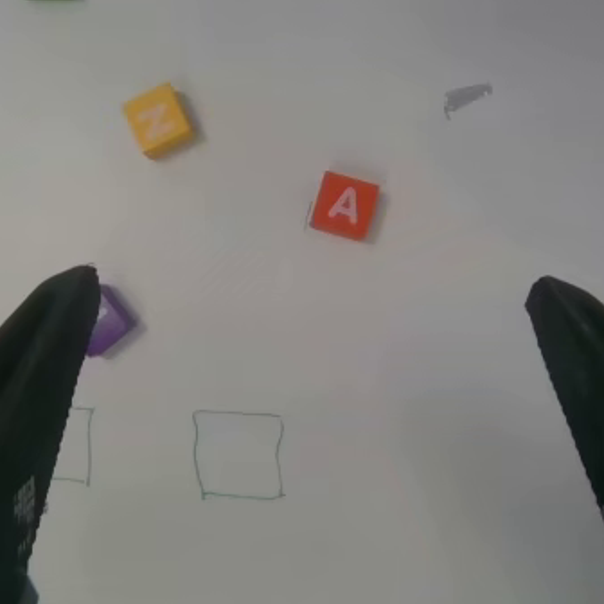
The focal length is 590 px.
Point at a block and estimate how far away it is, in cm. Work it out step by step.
Location: (153, 112)
Edge pixels: (145, 94), (172, 147)
Size in pixels = √((172 − 145)² + (147 − 94)²) = 59 px
Real size ≈ 3.2 cm
Depth = focal length × real size ÷ size in pixels = 590 × 3.2 ÷ 59 = 32.0 cm
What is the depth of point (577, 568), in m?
0.315
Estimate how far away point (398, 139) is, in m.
0.322
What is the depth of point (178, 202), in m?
0.331
